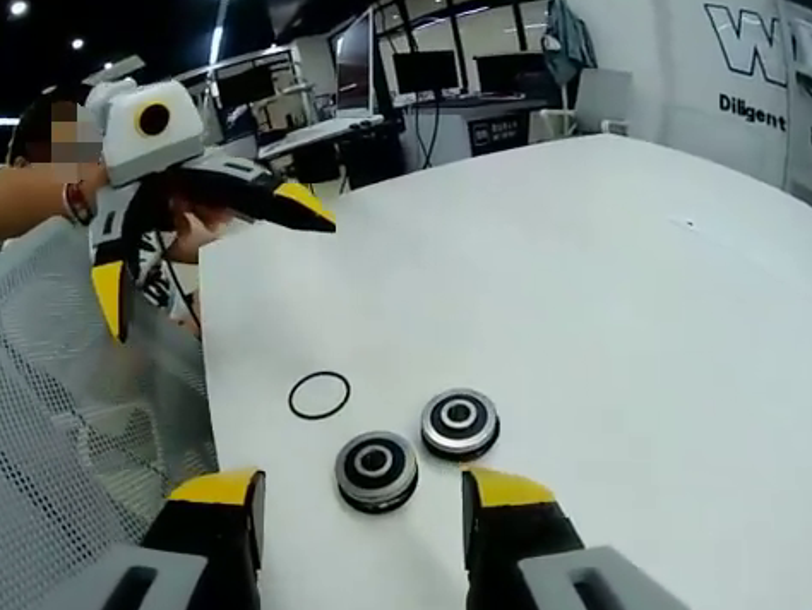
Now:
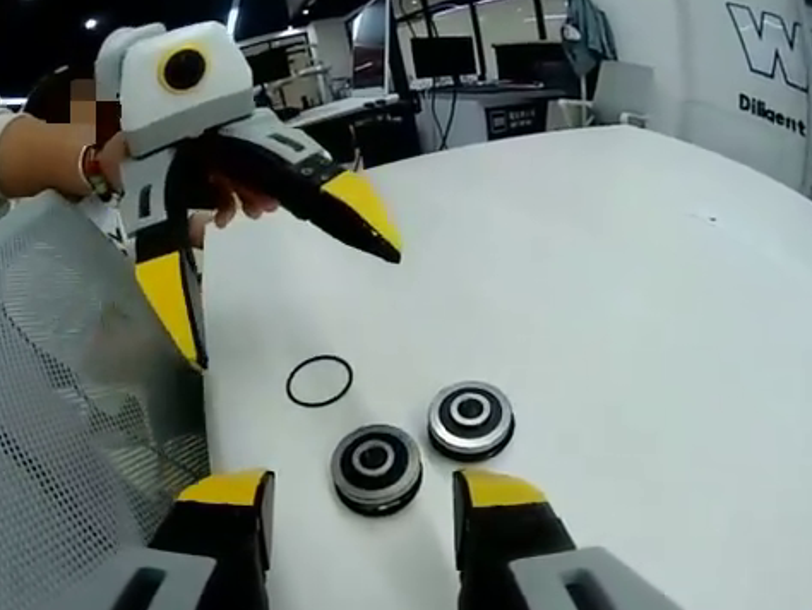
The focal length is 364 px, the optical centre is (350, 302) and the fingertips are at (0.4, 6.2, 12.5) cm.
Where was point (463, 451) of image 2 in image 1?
[453, 451]
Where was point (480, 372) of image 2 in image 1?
[467, 379]
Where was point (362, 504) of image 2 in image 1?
[364, 503]
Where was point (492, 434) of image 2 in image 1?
[479, 435]
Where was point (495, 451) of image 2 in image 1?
[483, 450]
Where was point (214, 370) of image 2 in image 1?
[218, 389]
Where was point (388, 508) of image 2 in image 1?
[388, 505]
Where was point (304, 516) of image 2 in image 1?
[308, 516]
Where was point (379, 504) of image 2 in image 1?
[380, 502]
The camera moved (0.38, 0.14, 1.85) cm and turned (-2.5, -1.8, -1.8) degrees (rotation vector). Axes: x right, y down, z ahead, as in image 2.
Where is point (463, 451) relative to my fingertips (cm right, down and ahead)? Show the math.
Same point in image 1: (453, 451)
Lens distortion: large, but it has little effect on this depth
Without the rotation = (453, 451) rotated by (2.5, 1.8, 1.8) degrees = (459, 437)
Disparity in y = 437 - 451 = -14 px
Pixels from centre = 437 - 302 = 135 px
Depth = (focal length * move down - pixels from centre * move ahead) / disparity = (364 * 0.14 - 135 * 1.85) / (-14) = (50.96 - 249.75) / (-14) = -198.79 / (-14) = 14.2 cm
Right of the camera ~ 4.8 cm
Down from the camera ~ 6.4 cm
Offset = (right, down, depth) - fingertips = (4.8, 6.4, 14.2) - (0.4, 6.2, 12.5) = (4.4, 0.2, 1.7) cm
Would closing now pinch that exact spot? no
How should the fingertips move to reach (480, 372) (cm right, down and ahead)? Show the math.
Same point in image 1: (467, 379)
Lens distortion: small
Without the rotation = (467, 379) rotated by (2.5, 1.8, 1.8) degrees = (476, 367)
Disparity in y = 367 - 372 = -5 px, too small to triangulate
Depth ~ 20.6 cm
Right of the camera ~ 7.8 cm
Down from the camera ~ 4.2 cm
Offset = (right, down, depth) - fingertips = (7.8, 4.2, 20.6) - (0.4, 6.2, 12.5) = (7.4, -2.0, 8.1) cm
Would closing now pinch that exact spot? no
